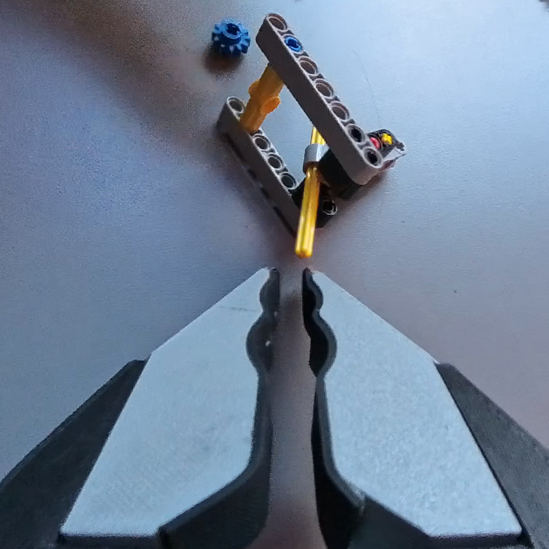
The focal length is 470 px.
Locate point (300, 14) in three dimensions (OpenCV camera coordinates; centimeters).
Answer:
(1.1, -10.1, 19.7)

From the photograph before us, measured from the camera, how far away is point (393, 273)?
6.57 inches

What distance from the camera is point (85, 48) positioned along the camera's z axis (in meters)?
0.173

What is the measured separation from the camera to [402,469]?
0.070m

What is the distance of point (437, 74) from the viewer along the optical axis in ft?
0.662

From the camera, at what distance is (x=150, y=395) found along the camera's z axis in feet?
0.283

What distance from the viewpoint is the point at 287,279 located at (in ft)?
0.519

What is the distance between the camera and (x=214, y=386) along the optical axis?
8.8cm

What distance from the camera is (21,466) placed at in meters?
0.072

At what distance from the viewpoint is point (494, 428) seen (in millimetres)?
77

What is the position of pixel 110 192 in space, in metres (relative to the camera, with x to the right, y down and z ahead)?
(-0.053, -0.025, 0.157)
